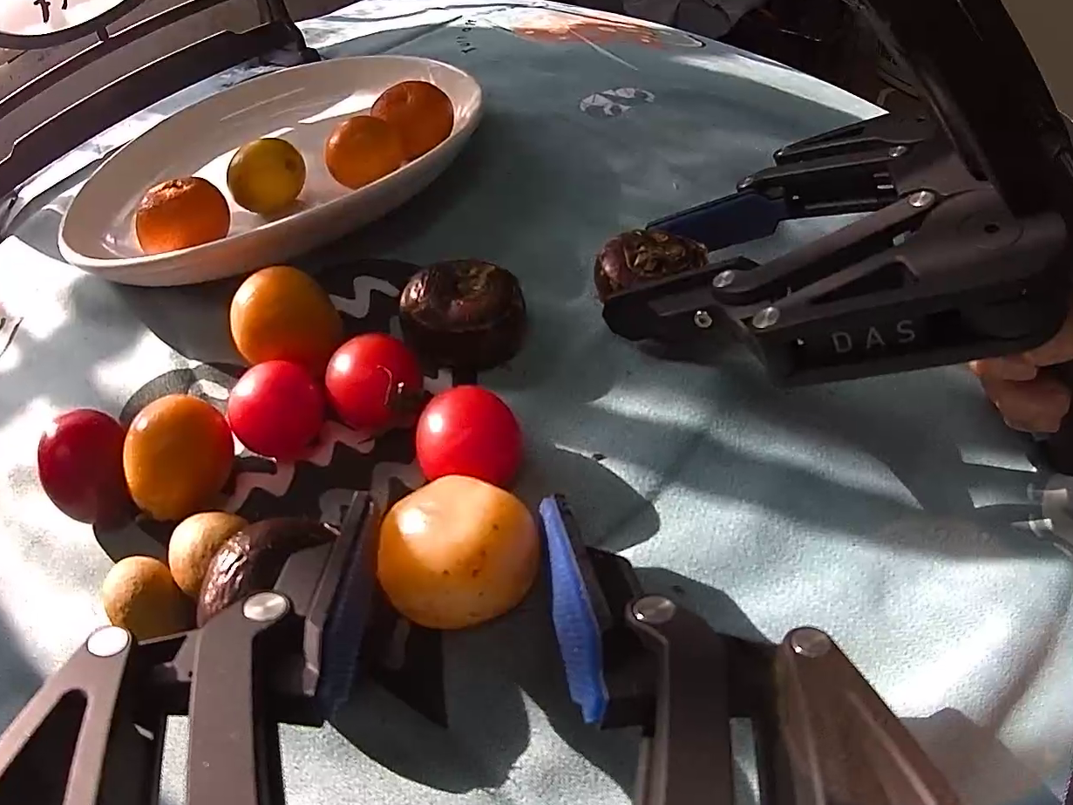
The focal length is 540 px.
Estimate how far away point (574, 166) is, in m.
0.26
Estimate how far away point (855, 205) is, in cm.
14.1
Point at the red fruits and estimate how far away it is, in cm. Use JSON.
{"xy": [467, 433], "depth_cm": 13.7}
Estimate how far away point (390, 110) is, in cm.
25.0
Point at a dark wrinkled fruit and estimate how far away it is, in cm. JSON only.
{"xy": [249, 560], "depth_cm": 10.7}
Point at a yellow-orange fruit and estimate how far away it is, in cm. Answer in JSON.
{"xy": [458, 551], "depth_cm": 10.4}
